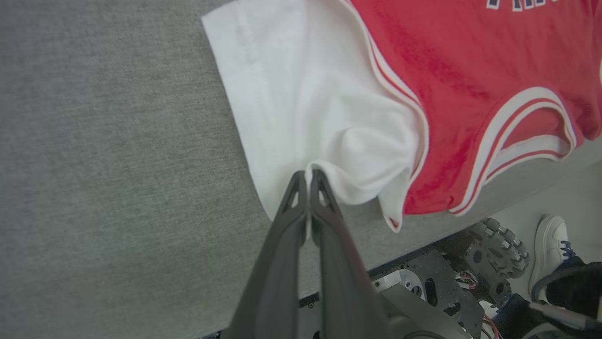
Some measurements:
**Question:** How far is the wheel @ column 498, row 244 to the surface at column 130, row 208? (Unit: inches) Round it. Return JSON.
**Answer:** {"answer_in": 20}

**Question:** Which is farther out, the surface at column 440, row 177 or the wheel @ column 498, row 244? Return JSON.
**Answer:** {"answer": "wheel @ column 498, row 244"}

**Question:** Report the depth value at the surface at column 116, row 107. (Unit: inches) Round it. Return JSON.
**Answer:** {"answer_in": 4}

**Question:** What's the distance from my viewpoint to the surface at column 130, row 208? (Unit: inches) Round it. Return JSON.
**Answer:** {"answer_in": 4}

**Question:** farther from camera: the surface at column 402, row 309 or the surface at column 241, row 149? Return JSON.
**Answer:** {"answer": "surface at column 402, row 309"}

